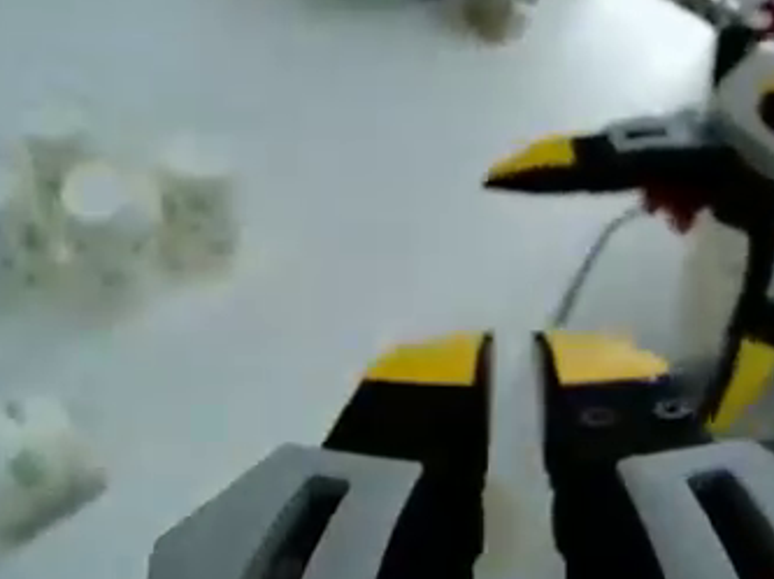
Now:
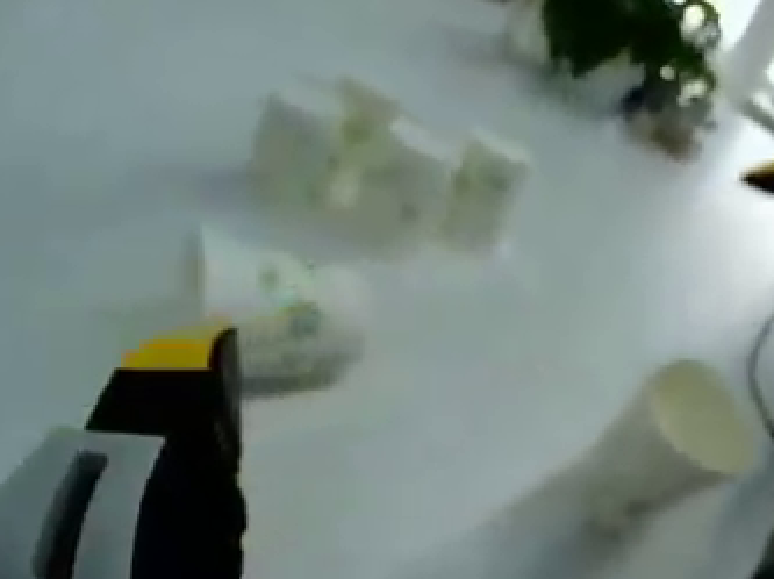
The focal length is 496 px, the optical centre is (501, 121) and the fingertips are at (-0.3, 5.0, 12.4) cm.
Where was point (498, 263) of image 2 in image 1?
[240, 274]
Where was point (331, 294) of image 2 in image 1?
[42, 432]
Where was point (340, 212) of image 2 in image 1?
[61, 281]
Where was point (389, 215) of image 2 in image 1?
[95, 286]
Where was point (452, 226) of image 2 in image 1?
[174, 259]
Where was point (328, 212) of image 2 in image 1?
[50, 287]
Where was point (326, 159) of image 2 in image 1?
[22, 238]
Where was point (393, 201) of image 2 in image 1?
[93, 273]
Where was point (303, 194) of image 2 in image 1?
[26, 278]
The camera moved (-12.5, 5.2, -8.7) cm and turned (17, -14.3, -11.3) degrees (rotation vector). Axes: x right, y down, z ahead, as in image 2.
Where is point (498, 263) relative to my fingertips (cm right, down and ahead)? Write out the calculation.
In image 1: (240, 274)
Lens distortion: too large to triangulate
Estimated depth: about 37.9 cm
Right of the camera: about -0.2 cm
Down from the camera: about 11.2 cm
Offset = (right, down, depth) - fingertips = (-0.2, 11.2, 37.9) - (-0.3, 5.0, 12.4) = (0.1, 6.2, 25.5) cm
Between the fingers? no
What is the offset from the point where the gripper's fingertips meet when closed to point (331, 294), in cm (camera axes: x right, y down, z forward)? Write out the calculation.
In image 1: (42, 432)
Lens distortion: too large to triangulate
Estimated depth: about 20.2 cm
Right of the camera: about -7.6 cm
Down from the camera: about 7.7 cm
Offset = (right, down, depth) - fingertips = (-7.6, 7.7, 20.2) - (-0.3, 5.0, 12.4) = (-7.3, 2.7, 7.8) cm
Between the fingers? no
